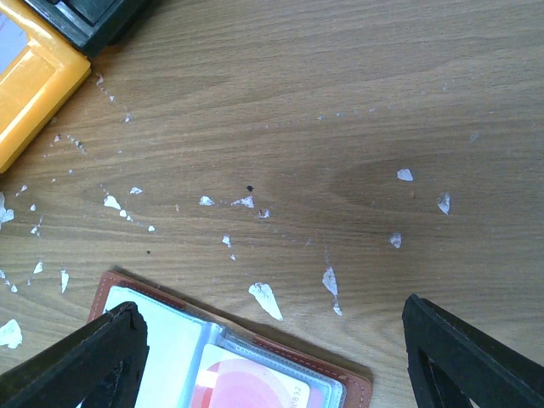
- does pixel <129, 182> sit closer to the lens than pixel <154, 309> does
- Nope
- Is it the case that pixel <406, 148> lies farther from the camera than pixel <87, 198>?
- Nope
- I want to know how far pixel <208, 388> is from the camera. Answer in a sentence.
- Its depth is about 6.2 inches.
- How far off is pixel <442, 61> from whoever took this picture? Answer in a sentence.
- I'd estimate 6.3 inches.
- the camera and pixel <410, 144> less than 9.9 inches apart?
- Yep
